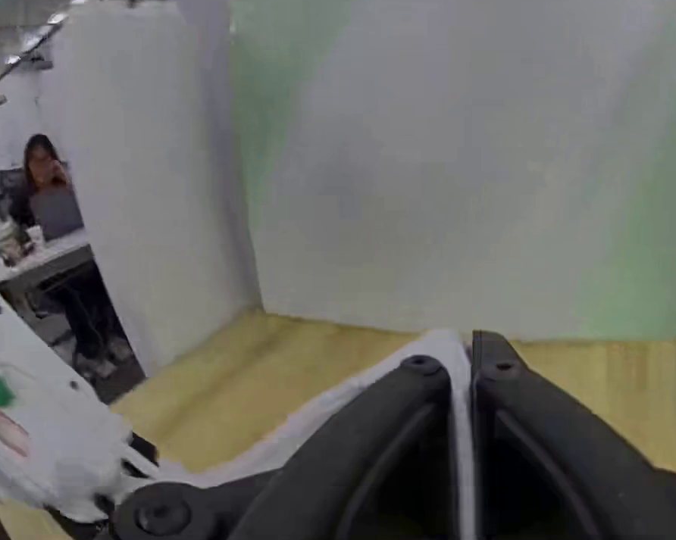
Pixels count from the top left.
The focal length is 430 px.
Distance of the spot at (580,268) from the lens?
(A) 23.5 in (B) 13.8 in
(A) 23.5 in
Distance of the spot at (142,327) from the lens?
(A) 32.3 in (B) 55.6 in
(A) 32.3 in
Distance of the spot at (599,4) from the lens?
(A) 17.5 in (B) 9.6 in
(A) 17.5 in
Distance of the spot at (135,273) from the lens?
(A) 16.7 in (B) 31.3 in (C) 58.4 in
(B) 31.3 in
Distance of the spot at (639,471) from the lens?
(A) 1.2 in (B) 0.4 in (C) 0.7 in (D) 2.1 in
(D) 2.1 in
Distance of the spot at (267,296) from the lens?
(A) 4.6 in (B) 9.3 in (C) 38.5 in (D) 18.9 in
(C) 38.5 in
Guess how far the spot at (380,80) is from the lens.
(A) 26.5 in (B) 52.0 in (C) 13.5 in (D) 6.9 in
(A) 26.5 in
